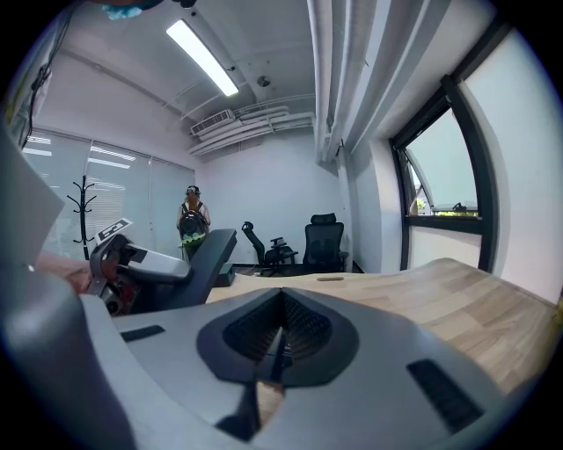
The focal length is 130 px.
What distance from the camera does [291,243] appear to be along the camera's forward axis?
2434mm

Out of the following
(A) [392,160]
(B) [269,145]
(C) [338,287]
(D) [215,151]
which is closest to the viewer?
(C) [338,287]

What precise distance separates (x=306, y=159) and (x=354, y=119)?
1245mm

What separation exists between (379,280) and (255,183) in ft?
8.279

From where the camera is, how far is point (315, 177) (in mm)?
2282

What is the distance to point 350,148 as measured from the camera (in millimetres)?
1699

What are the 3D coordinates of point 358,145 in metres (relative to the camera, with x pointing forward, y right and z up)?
(1.429, 1.005, 1.012)

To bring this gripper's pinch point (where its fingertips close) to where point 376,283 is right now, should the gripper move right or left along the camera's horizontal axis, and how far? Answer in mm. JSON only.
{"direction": "right", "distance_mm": 375}

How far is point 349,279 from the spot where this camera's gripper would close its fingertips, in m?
0.524

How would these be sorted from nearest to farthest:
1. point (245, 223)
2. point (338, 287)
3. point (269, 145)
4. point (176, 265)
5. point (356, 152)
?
point (176, 265), point (338, 287), point (356, 152), point (245, 223), point (269, 145)

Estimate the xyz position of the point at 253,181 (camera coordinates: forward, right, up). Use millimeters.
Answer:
(2561, -539, 843)

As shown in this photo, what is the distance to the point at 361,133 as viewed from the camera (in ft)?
4.145

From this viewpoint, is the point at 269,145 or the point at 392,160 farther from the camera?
the point at 269,145

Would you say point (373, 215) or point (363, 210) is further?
point (363, 210)

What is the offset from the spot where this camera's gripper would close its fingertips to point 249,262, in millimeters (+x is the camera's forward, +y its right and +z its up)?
(2542, -641, -752)

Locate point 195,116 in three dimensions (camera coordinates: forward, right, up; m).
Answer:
(2.106, -1.835, 2.318)

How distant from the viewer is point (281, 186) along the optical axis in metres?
2.432

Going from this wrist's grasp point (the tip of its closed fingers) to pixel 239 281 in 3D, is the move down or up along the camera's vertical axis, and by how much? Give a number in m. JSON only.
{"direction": "down", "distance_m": 0.230}

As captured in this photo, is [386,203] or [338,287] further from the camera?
[386,203]

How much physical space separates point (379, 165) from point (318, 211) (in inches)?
51.14

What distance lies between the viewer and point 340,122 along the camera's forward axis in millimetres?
1104

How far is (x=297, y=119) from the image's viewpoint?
1974mm

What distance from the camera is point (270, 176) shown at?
8.125 ft

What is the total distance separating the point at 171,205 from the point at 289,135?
2.702 metres

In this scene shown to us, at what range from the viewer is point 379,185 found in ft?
3.677

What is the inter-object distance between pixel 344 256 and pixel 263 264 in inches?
54.90

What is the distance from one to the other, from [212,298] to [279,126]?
8.604ft
